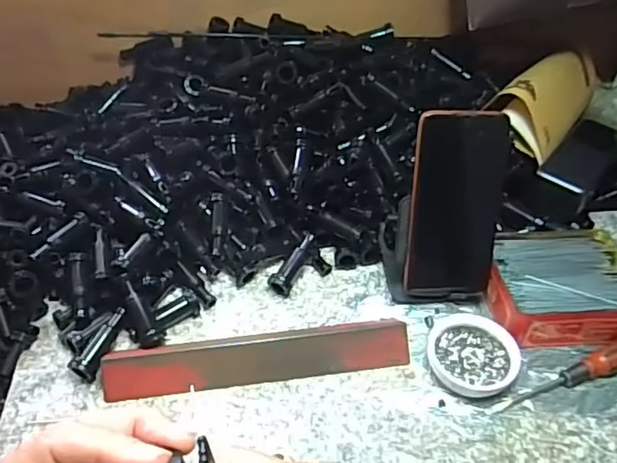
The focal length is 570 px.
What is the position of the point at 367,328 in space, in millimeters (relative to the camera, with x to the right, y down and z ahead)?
(52, 86, 509)

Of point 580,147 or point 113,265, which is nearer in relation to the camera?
point 113,265

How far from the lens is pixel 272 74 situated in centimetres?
64.5

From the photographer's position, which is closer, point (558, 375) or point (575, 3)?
point (558, 375)

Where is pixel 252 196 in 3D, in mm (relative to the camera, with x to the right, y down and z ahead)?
(-59, -37, 590)

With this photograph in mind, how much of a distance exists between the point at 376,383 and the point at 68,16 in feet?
1.880

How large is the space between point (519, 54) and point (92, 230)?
22.01 inches

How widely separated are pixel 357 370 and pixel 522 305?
16.3cm

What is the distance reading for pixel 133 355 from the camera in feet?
1.554

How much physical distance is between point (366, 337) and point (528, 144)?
30.2 cm

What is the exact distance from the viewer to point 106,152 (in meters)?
0.598

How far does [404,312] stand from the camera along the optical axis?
54.8cm

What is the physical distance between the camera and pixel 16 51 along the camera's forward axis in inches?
28.34

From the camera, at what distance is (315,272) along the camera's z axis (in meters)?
0.583

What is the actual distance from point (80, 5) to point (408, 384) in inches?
22.98

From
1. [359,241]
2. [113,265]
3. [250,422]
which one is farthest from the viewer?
[359,241]

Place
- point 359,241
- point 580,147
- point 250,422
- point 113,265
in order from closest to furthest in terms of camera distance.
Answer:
point 250,422, point 113,265, point 359,241, point 580,147

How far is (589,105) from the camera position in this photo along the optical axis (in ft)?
2.530

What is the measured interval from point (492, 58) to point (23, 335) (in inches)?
25.03

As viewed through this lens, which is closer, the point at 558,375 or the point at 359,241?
the point at 558,375

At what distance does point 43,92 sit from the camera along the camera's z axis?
74.2cm

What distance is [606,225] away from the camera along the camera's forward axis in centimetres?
65.3

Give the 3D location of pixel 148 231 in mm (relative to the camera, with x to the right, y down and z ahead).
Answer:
(-153, 0, 538)
